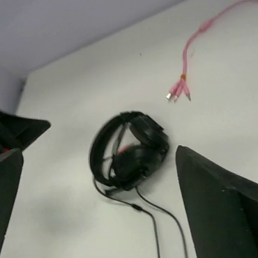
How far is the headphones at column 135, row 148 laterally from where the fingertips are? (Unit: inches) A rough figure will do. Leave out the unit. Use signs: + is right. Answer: 2
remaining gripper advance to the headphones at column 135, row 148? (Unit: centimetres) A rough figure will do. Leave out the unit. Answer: 20
